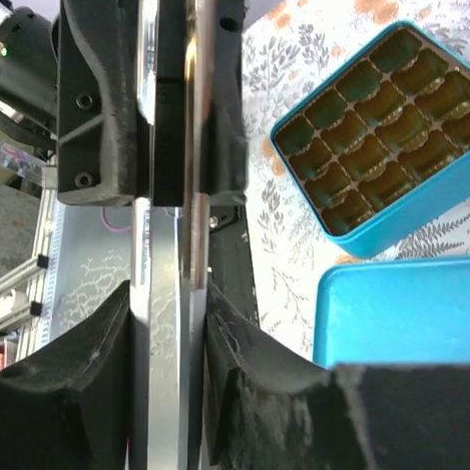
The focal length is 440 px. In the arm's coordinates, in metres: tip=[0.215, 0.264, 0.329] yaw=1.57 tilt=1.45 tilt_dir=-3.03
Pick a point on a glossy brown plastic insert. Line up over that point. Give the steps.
Glossy brown plastic insert: pixel (395, 119)
Spot straight below the gripper: (447, 400)
Offset right in the picture ≈ 0.040 m (as if seen from straight overhead; perspective puts the point's pixel left of the landing spot)
Offset up in the picture ≈ 0.248 m
Picture right, in the arm's axes = (cos(yaw), sin(yaw)) = (cos(1.57), sin(1.57)) = (0.001, 1.000)
Picture up, in the arm's axes = (-sin(yaw), cos(yaw)) = (-1.000, 0.001)
Move = offset right * picture right + offset up * picture up = 0.040 * (0.001, 1.000) + 0.248 * (-1.000, 0.001) = (-0.248, 0.040) m
New position = tip + move = (0.215, 0.264) + (-0.248, 0.040) = (-0.033, 0.304) m
Distance to move = sqrt((-0.248)^2 + 0.040^2) = 0.251 m
Lined up before moving (within 0.02 m)? 0.251 >= 0.02, so no
